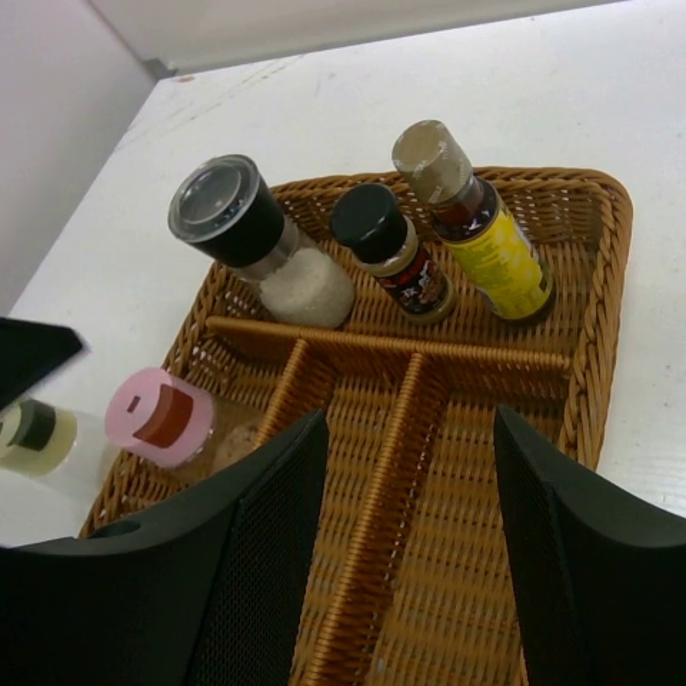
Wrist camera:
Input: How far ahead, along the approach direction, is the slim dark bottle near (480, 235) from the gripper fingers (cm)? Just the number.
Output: 14.0
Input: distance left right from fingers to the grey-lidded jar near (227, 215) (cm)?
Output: left 10.6
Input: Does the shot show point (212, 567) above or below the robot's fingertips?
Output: below
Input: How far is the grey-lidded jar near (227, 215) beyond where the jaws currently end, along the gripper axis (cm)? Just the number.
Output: 17.8
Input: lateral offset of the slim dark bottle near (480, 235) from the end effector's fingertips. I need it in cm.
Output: right 3.2
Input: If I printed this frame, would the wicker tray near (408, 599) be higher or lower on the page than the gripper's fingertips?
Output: lower
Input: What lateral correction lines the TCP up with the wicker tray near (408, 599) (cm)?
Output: left 0.6
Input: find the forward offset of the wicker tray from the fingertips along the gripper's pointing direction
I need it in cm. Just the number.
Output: 1.2
